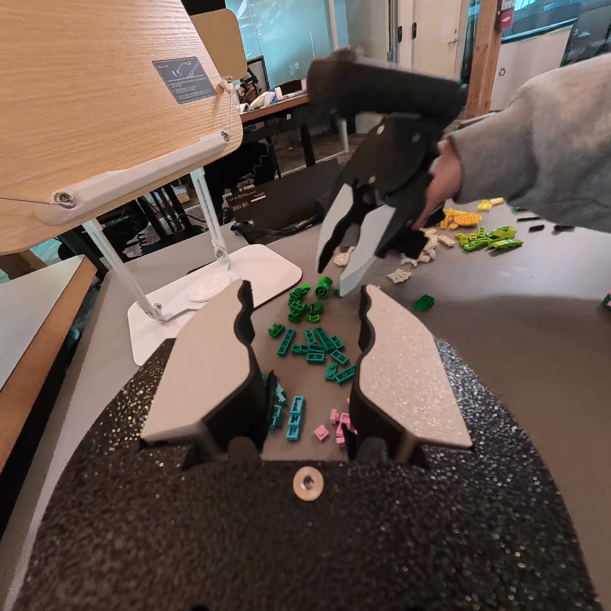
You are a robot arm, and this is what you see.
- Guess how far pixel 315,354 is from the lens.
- 23.4 centimeters
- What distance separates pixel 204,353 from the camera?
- 8.3 centimeters
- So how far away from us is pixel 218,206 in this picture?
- 205.4 centimeters
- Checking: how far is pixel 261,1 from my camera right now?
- 280.5 centimeters
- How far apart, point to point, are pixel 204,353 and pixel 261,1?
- 433.3 centimeters
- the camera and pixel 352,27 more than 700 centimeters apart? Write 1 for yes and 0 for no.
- 0
